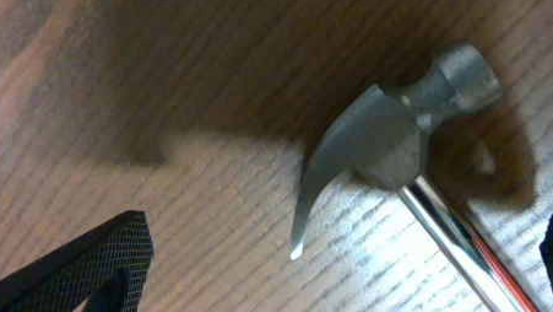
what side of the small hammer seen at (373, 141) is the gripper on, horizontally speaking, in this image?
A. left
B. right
A
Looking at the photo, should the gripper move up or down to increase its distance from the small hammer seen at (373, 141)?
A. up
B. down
B
